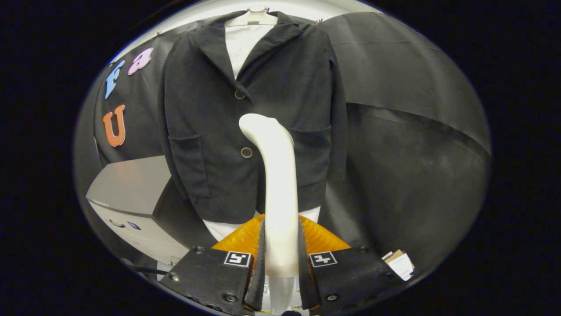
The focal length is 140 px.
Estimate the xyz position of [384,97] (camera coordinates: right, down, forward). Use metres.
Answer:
(0.378, -0.257, 0.364)

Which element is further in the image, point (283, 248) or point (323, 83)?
point (323, 83)

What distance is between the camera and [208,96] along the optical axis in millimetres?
209

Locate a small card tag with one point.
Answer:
[400,263]

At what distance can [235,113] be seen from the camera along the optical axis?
0.771 feet

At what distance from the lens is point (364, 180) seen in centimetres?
59.2

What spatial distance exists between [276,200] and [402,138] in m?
0.511

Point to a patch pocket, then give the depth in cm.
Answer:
(186,162), 23.9 cm

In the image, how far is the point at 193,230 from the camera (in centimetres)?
32.3

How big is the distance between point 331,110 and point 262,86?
170 millimetres

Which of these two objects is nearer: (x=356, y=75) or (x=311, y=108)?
(x=311, y=108)

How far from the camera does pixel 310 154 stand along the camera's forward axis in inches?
11.53

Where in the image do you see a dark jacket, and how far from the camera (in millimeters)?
(210, 131), 235 millimeters

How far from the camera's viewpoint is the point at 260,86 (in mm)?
228

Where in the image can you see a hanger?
(254, 17)

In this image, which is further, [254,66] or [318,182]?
[318,182]

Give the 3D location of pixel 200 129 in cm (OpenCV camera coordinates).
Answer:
(-14.9, -6.0, 22.8)

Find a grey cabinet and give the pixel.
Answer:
(131, 188)

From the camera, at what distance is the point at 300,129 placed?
0.884 feet

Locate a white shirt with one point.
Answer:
(242, 41)

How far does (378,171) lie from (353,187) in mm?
215

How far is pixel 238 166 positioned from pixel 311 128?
169 millimetres

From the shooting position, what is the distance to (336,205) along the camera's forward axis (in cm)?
85.7
